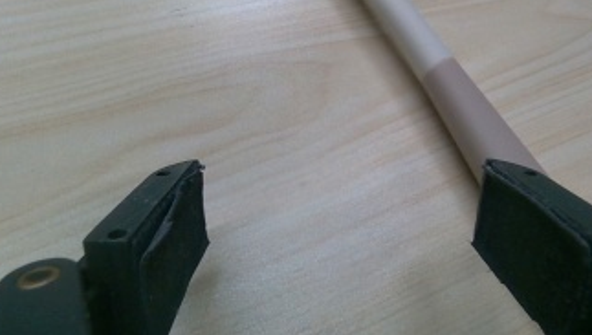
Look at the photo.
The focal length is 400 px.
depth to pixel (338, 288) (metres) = 0.11
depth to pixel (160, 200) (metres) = 0.07
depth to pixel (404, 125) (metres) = 0.14
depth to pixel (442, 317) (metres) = 0.11
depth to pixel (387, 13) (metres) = 0.15
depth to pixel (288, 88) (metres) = 0.15
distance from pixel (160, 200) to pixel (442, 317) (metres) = 0.08
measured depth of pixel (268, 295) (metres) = 0.11
